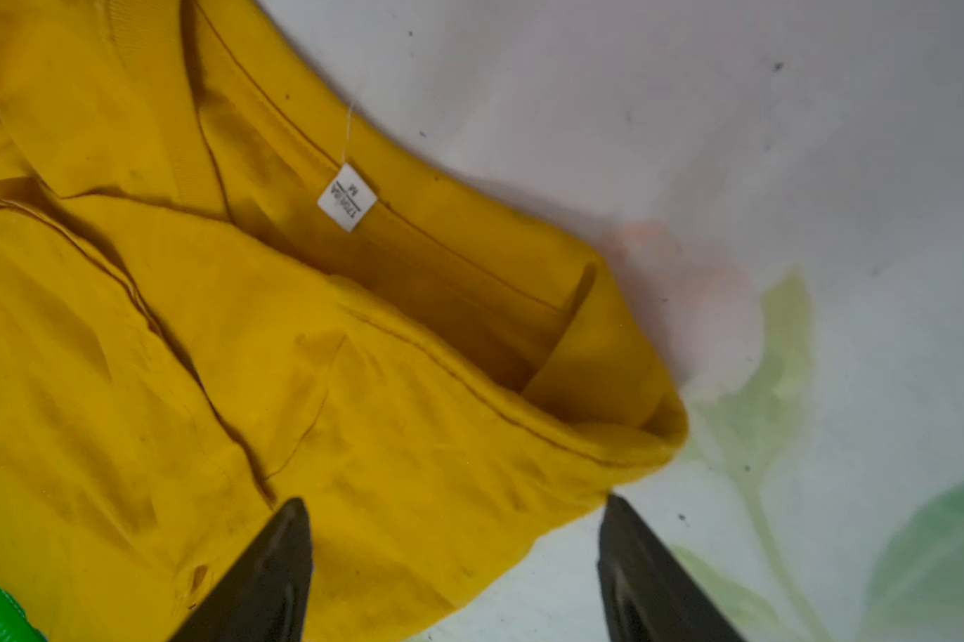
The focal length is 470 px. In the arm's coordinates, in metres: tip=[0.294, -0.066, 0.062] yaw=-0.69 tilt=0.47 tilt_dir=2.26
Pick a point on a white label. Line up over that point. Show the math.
White label: pixel (348, 198)
Spot straight below the gripper: (498, 430)
Gap right in the picture ≈ -0.055 m
Gap up in the picture ≈ 0.044 m
Picture right, in the arm's axes = (cos(yaw), sin(yaw)) = (cos(-0.69), sin(-0.69)) = (0.771, -0.637)
Picture up, in the arm's axes = (-sin(yaw), cos(yaw)) = (0.637, 0.771)
Move = gap right * picture right + gap up * picture up = -0.055 * (0.771, -0.637) + 0.044 * (0.637, 0.771) = (-0.014, 0.069) m
New position = tip + move = (0.294, -0.066) + (-0.014, 0.069) = (0.280, 0.003) m
Length of the move = sqrt((-0.014)^2 + 0.069^2) = 0.070 m
Lined up already (within 0.02 m)? 0.070 >= 0.02, so no
